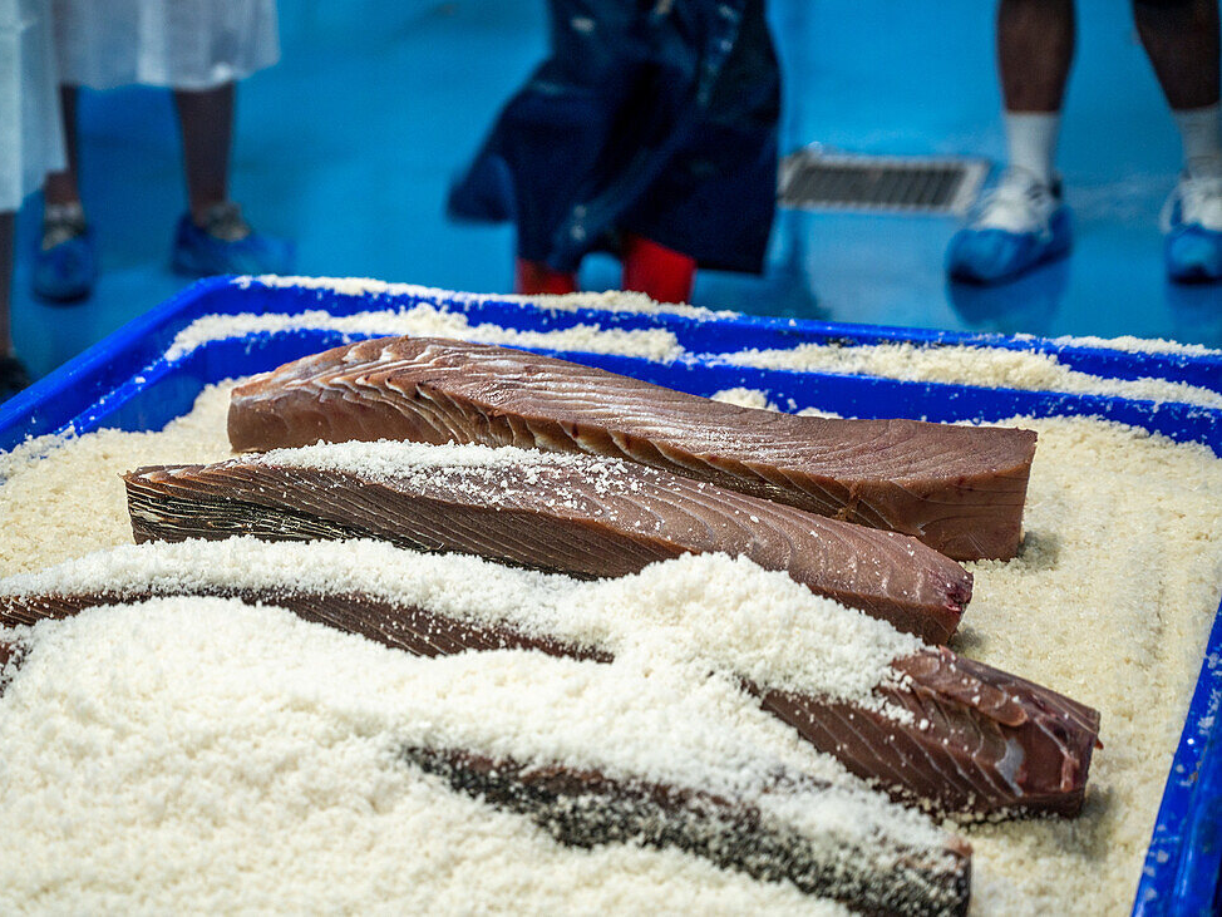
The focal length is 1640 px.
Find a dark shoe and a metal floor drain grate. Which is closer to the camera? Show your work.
Dark shoe: pixel (227, 247), depth ≈ 243.2 cm
Metal floor drain grate: pixel (880, 182), depth ≈ 267.8 cm
Compare the depths: 243.2 < 267.8
Closer: dark shoe
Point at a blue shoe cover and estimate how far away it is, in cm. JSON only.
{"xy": [1006, 250], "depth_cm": 227.3}
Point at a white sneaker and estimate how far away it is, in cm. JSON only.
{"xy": [1011, 232], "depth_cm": 227.4}
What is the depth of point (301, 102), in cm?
312.9
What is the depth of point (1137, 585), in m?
1.369
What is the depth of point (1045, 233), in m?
2.319
